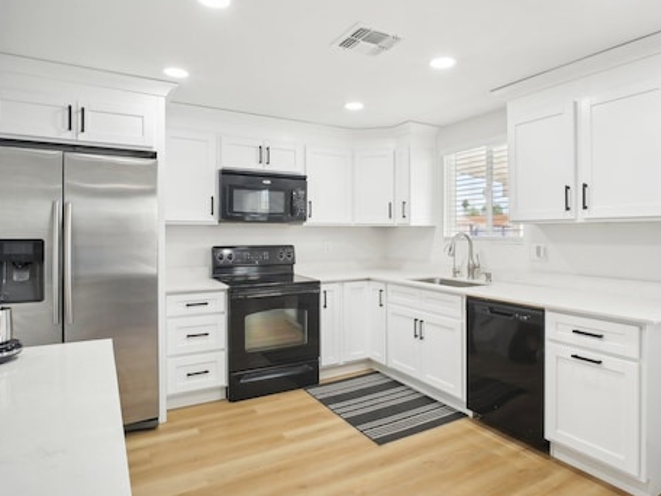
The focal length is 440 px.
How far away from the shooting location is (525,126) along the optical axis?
9.57 ft

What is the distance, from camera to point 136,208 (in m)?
3.05

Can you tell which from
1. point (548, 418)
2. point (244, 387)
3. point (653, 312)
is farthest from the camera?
point (244, 387)

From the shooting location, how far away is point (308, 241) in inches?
181

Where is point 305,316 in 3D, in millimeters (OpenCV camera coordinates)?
(-205, 586, 3874)

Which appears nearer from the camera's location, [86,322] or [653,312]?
[653,312]

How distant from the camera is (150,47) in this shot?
2531mm

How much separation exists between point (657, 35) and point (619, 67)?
245 millimetres

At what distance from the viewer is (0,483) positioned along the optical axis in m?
0.88

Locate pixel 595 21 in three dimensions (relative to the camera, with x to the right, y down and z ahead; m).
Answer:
(1.30, -1.12, 2.03)

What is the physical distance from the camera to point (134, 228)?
120 inches

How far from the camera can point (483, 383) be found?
2979mm

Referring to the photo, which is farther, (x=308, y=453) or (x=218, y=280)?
(x=218, y=280)

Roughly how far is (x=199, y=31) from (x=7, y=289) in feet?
6.29

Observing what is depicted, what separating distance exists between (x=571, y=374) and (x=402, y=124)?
2683 millimetres

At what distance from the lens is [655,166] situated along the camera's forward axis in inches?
87.5

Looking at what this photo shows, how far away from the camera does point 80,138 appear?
9.67 feet

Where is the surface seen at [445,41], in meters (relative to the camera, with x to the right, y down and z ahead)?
(0.63, -1.13, 2.33)

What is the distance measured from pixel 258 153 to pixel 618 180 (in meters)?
2.83

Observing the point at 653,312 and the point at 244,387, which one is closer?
the point at 653,312

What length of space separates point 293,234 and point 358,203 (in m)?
0.73

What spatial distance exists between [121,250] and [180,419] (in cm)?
128

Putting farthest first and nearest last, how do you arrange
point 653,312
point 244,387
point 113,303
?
point 244,387 > point 113,303 > point 653,312
